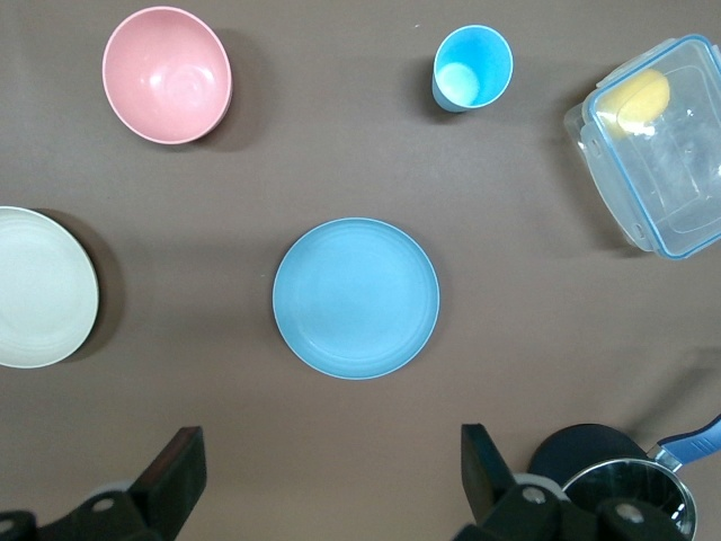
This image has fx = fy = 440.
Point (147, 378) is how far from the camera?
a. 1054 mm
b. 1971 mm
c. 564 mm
c.

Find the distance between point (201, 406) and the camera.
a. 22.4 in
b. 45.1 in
a.

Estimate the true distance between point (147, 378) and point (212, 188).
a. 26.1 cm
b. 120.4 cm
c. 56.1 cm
a.

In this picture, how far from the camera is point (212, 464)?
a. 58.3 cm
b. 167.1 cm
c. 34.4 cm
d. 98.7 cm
a.

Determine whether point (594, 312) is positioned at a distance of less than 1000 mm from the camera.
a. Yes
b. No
a.

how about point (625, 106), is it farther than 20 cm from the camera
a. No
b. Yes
b.

